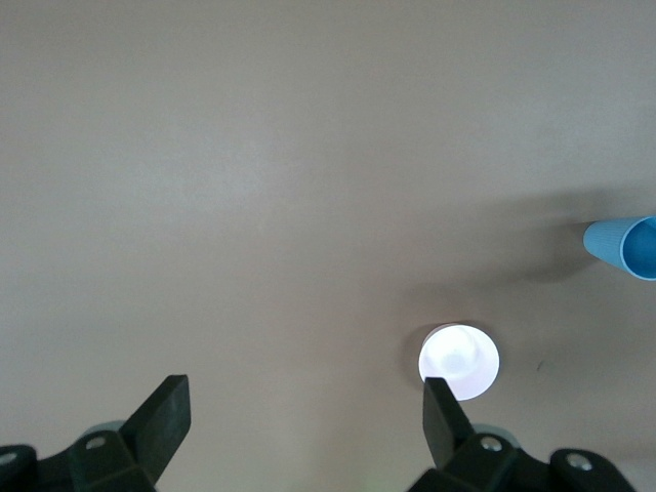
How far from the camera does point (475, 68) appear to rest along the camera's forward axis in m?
0.571

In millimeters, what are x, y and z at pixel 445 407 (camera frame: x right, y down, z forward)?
(36, 50, 125)

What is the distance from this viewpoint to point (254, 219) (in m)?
0.620

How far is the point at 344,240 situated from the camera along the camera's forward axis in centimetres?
61.6

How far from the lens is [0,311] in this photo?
666 millimetres

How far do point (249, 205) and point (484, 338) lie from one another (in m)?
0.413

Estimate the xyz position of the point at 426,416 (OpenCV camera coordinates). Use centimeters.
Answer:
(3.5, 6.0, 14.3)

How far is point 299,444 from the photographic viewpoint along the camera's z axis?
0.667m

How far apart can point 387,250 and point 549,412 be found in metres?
0.373

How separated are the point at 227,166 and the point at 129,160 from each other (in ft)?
0.512

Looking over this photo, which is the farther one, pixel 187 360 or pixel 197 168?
pixel 187 360

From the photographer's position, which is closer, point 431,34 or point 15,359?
point 431,34

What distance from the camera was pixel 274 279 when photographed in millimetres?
631

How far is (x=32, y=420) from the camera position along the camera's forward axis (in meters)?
0.690

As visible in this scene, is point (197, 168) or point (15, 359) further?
point (15, 359)

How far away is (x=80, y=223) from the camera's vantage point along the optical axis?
2.091 ft

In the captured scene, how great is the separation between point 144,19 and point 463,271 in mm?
614

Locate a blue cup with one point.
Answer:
(623, 246)
